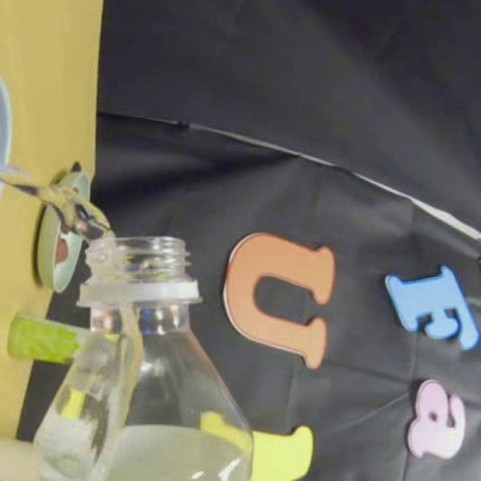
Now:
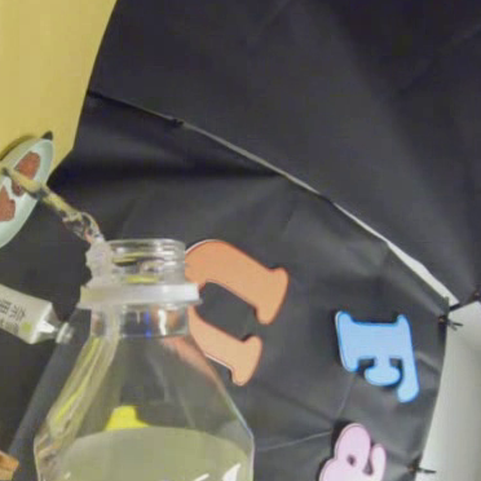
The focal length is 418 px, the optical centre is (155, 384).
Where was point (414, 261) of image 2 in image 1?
[440, 211]
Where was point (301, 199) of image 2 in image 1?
[322, 175]
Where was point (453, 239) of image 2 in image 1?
[470, 184]
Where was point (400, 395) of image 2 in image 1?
[462, 343]
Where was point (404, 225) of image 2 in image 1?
[421, 180]
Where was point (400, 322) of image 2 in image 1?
[444, 273]
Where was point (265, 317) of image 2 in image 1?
[322, 297]
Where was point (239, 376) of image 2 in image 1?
[312, 360]
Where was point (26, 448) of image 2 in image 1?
hidden
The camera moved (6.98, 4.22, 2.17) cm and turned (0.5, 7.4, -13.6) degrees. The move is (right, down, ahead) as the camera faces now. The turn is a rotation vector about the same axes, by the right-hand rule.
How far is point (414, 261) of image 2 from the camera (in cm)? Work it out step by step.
Same point in image 1: (440, 211)
Lens distortion: too large to triangulate
Estimated depth ~ 108.8 cm
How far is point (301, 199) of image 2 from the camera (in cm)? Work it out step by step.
Same point in image 1: (322, 175)
Lens distortion: too large to triangulate
Estimated depth ~ 94.6 cm
